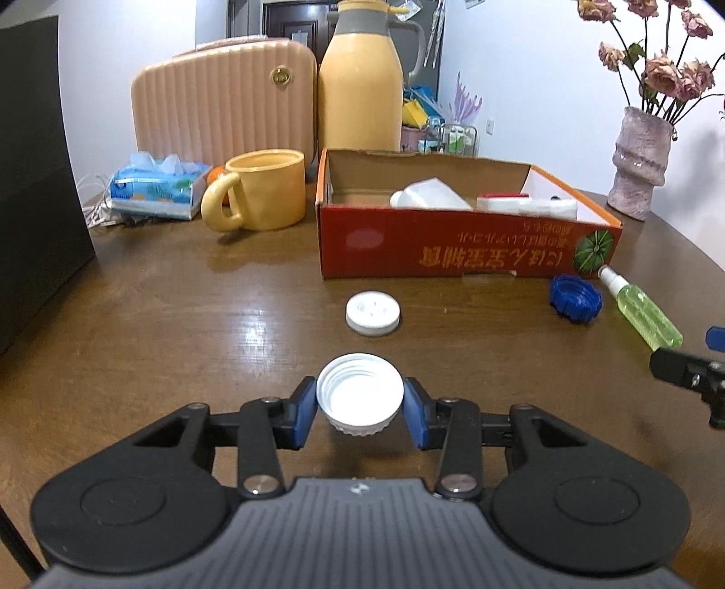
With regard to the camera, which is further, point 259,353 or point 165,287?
point 165,287

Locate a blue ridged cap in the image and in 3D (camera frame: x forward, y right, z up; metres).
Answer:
(576, 299), at (0.272, 0.202, 0.004)

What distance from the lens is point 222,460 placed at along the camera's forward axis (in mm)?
160

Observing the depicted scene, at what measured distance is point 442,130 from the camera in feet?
6.131

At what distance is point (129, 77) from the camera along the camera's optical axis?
1793 millimetres

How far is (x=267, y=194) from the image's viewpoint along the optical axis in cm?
35.1

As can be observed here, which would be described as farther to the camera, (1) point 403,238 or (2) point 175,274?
(2) point 175,274

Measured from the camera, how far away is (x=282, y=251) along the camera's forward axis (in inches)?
13.42

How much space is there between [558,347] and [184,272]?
35.0 cm

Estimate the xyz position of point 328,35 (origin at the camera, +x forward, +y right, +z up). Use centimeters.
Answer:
(338.3, -43.5, 349.1)

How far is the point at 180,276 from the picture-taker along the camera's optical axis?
0.301 metres

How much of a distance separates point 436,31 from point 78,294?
3158 millimetres

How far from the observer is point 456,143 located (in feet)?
6.029

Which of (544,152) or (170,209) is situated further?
(544,152)

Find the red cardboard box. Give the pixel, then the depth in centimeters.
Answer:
(453, 253), 29.1 centimeters

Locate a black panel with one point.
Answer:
(31, 181)

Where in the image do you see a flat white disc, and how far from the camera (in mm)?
(373,312), 252 mm

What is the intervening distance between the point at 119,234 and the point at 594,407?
0.568 m

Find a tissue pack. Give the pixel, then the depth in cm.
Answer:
(156, 185), 36.6 cm

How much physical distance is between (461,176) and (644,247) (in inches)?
13.98

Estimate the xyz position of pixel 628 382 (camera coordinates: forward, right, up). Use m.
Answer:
(0.205, 0.215, -0.064)

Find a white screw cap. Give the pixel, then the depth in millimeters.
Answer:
[360,394], 148 millimeters

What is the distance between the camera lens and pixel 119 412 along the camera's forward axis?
0.175 metres
